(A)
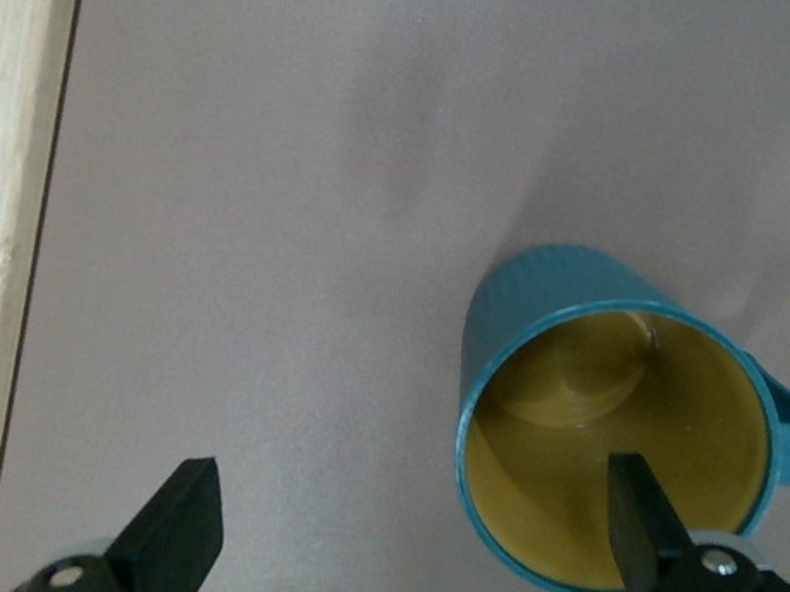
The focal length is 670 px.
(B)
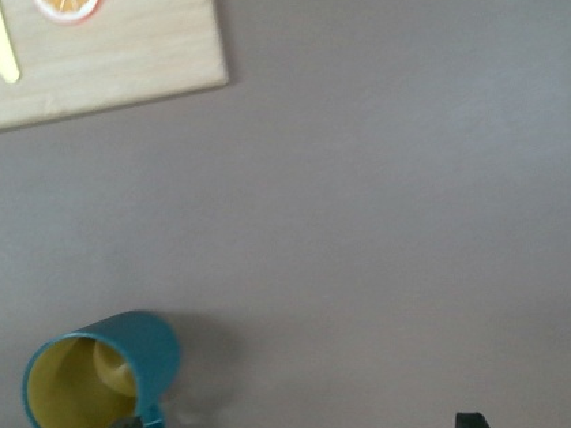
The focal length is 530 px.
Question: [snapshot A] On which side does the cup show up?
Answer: right

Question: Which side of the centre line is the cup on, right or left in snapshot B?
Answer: left

